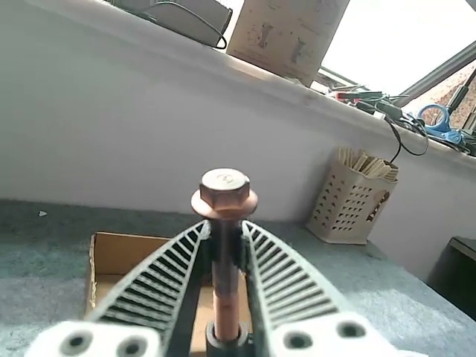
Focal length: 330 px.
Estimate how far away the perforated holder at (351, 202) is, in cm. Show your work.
Real size ≈ 15.2 cm
Edges: (335, 242), (363, 175)
Apparent size = √((363 − 335)² + (242 − 175)²) = 73 px
Distance = focal length × real size ÷ apparent size = 330 × 15.2 ÷ 73 = 68.7 cm
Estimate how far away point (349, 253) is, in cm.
67.1
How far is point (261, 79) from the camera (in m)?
0.509
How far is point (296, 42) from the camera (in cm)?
57.9
